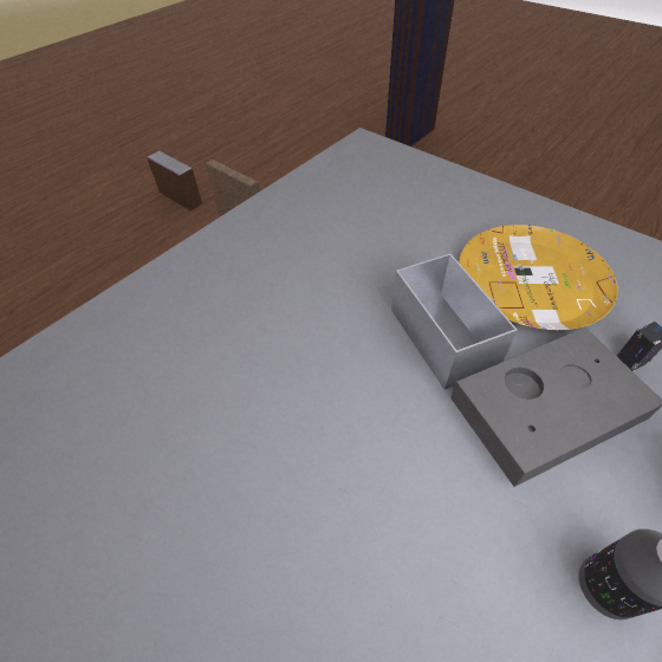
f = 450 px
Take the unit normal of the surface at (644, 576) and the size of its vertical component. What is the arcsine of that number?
32°.
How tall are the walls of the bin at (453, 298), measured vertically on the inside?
84 mm.
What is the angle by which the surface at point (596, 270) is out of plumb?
60°.
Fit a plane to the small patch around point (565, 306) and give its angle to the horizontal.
0°.
